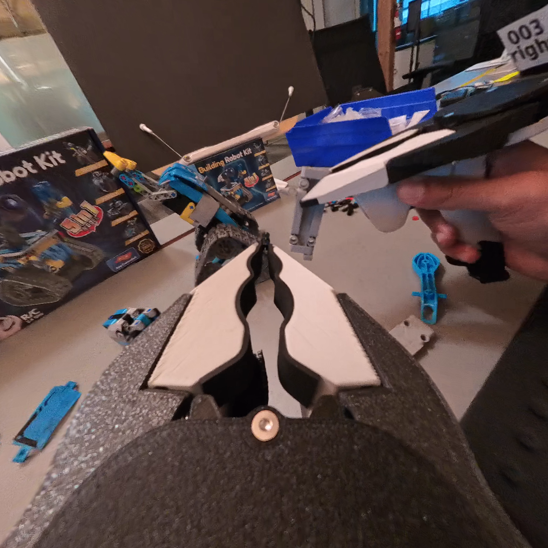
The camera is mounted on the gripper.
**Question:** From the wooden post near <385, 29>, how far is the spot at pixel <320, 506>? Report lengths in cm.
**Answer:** 488.2

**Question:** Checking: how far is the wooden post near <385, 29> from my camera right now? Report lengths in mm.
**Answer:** 3235

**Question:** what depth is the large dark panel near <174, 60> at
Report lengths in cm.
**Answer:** 41.3

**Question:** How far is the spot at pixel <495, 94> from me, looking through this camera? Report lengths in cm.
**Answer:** 15.6

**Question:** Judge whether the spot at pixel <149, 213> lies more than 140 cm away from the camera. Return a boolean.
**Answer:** true

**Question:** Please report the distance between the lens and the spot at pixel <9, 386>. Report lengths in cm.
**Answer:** 29.2

